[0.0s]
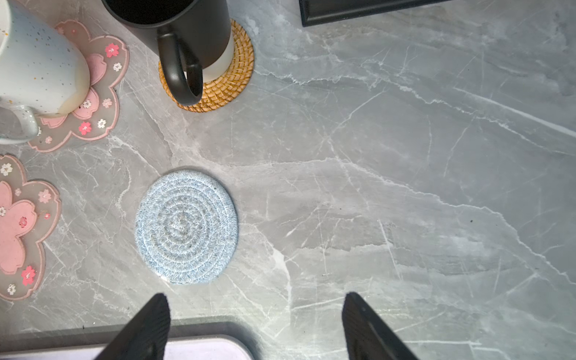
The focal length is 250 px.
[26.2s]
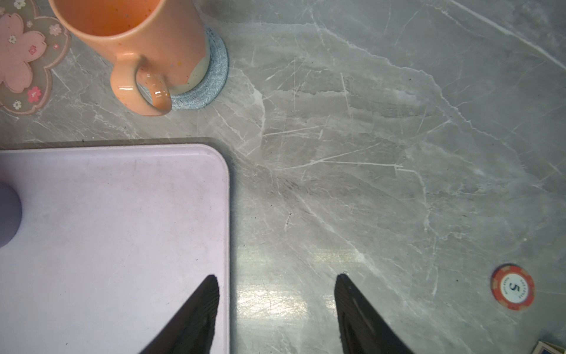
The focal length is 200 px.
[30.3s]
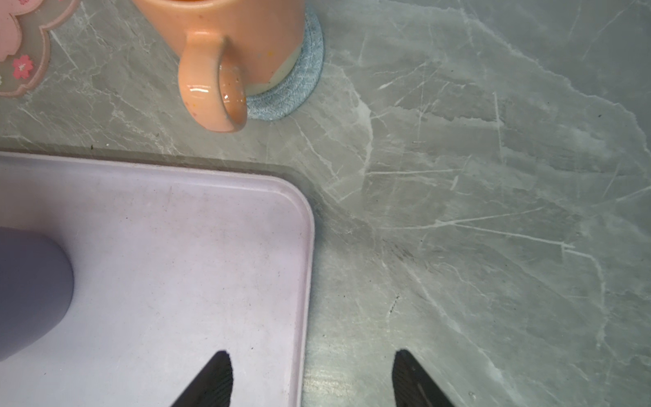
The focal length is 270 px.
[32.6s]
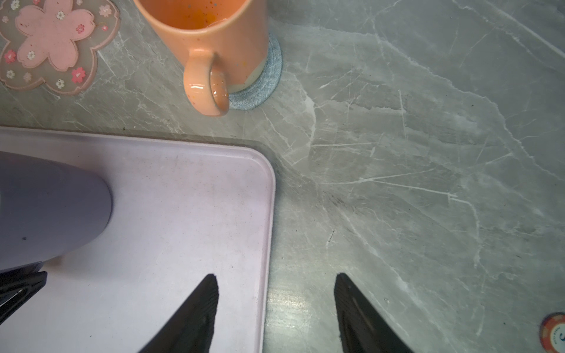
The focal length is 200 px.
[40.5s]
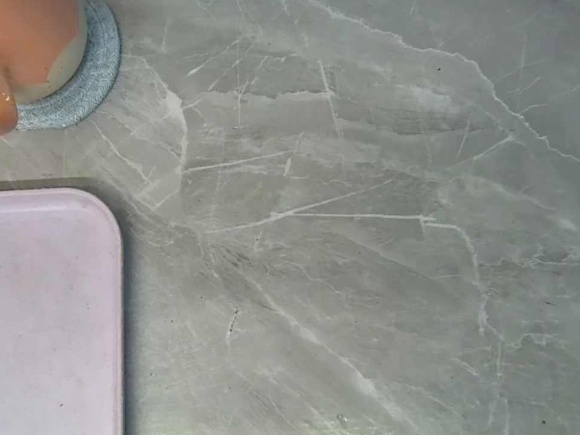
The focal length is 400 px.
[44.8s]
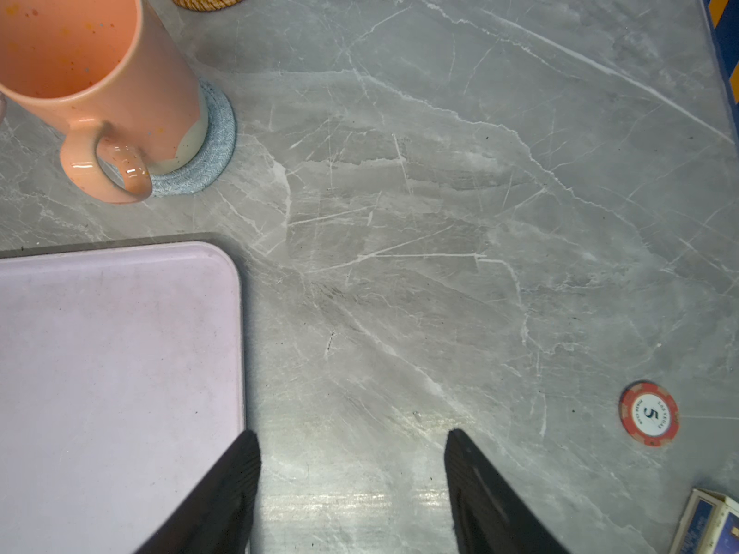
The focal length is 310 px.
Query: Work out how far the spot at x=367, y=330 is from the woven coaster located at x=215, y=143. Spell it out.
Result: nineteen centimetres
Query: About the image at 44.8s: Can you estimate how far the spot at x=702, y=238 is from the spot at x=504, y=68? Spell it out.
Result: twenty centimetres
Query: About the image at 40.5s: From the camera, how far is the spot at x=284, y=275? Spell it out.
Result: twenty-four centimetres
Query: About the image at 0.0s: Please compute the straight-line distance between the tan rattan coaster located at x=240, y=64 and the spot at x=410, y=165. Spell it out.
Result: nineteen centimetres
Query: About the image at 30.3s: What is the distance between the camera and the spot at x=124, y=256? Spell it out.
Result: twenty centimetres
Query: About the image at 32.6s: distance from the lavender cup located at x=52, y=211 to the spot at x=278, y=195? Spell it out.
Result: eighteen centimetres
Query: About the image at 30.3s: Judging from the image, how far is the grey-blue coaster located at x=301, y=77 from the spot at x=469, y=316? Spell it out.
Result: twenty centimetres
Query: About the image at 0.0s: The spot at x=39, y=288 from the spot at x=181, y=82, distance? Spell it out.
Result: twenty-seven centimetres
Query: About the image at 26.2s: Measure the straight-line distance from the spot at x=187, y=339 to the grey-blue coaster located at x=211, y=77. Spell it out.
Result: twenty-three centimetres
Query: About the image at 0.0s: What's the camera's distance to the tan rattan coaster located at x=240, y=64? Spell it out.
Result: twenty-five centimetres
